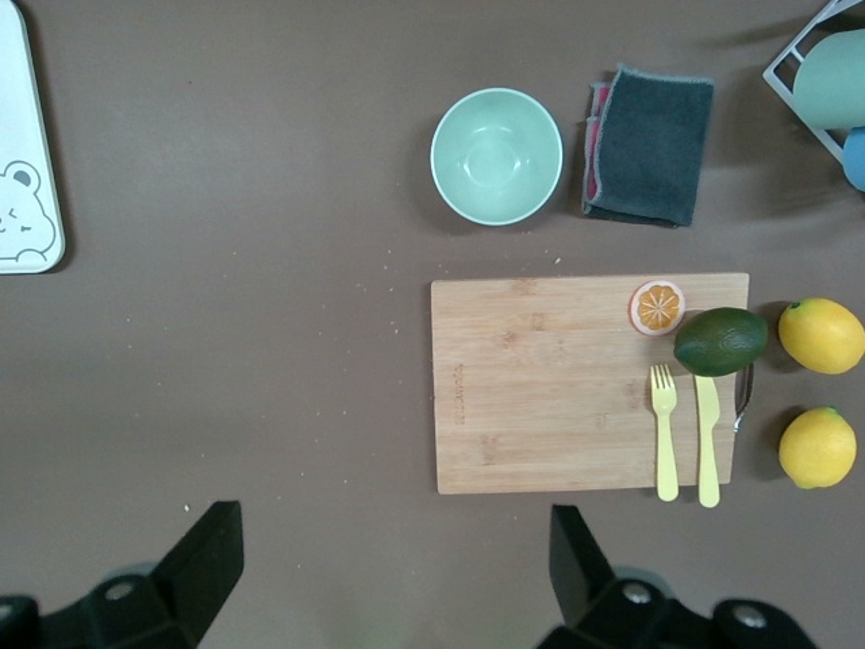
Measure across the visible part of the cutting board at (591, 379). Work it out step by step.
Physical size ≈ 23.5 cm
Edges: (589, 278), (595, 488)
Apparent size = √((595 − 589)² + (488 − 278)²) = 210 px
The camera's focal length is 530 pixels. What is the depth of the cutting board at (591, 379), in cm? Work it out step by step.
Depth = focal length × physical size / apparent size = 530 × 23.5 / 210 = 59.3 cm
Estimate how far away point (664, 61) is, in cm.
50.7
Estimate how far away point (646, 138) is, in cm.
50.0
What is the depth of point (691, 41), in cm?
50.3
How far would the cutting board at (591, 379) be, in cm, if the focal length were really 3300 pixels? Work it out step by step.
Depth = focal length × physical size / apparent size = 3300 × 23.5 / 210 = 369.3 cm
